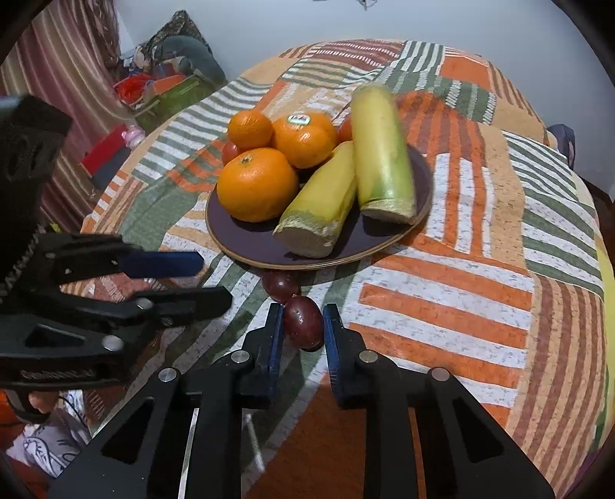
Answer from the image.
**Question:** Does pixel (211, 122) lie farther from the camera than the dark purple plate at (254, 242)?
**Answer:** Yes.

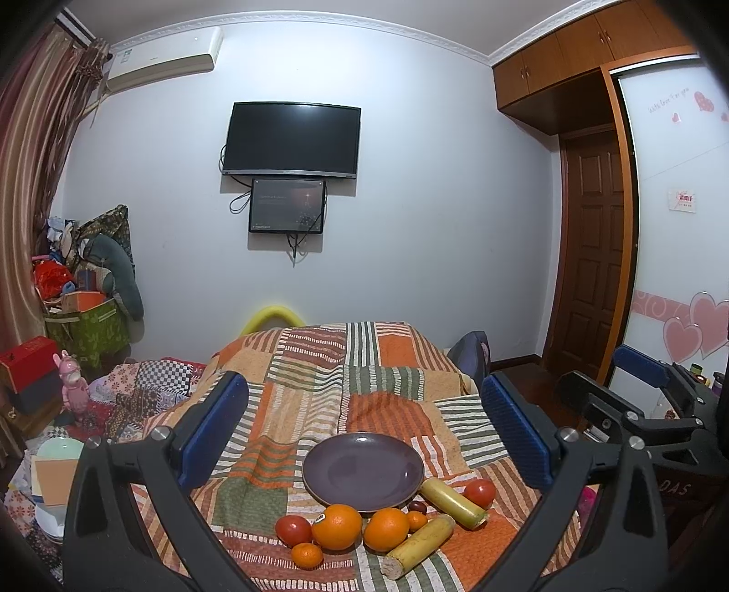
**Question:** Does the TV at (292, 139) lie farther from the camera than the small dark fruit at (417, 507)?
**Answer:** Yes.

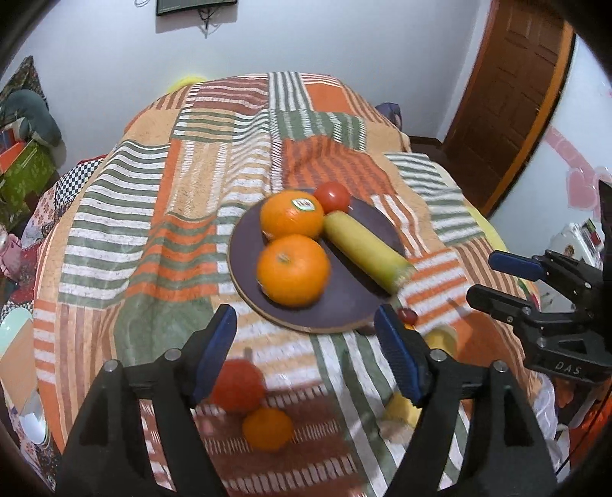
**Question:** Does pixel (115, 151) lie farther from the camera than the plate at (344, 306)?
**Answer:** Yes.

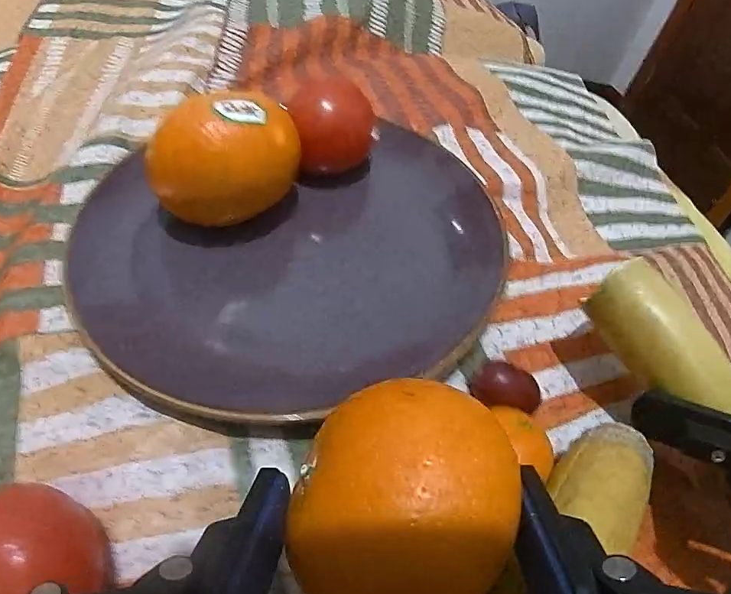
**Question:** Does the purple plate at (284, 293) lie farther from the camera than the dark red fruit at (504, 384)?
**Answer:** Yes.

